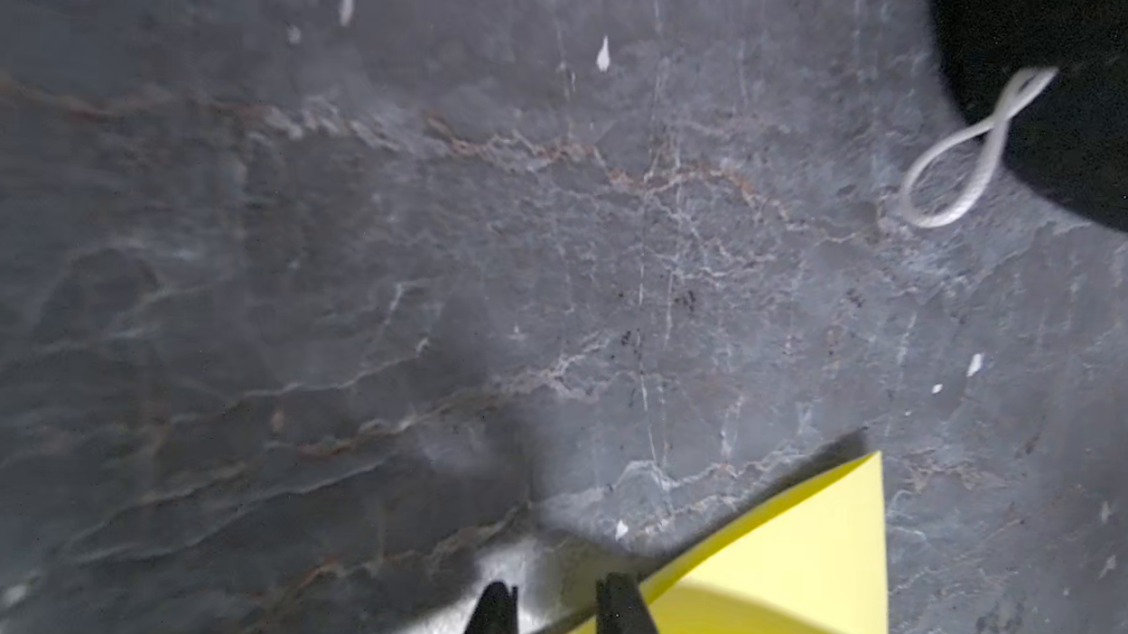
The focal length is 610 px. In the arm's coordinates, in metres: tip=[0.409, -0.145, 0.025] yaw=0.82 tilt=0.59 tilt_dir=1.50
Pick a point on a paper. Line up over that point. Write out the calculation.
Paper: at (769, 606)
Where the gripper would land: (521, 582)
Error right in the picture ≈ 0.058 m
Error up in the picture ≈ -0.021 m
Picture right, in the arm's axes = (cos(yaw), sin(yaw)) = (cos(0.82), sin(0.82)) = (0.682, 0.731)
Picture up, in the arm's axes = (-sin(yaw), cos(yaw)) = (-0.731, 0.682)
Move = error right × picture right + error up × picture up = 0.058 × (0.682, 0.731) + (-0.021) × (-0.731, 0.682) = (0.055, 0.028) m
Target = tip + move = (0.409, -0.145) + (0.055, 0.028) = (0.464, -0.117) m
Distance to move = √(0.055² + 0.028²) = 0.062 m
Lined up already (within 0.02 m)? 0.062 ≥ 0.02, so no
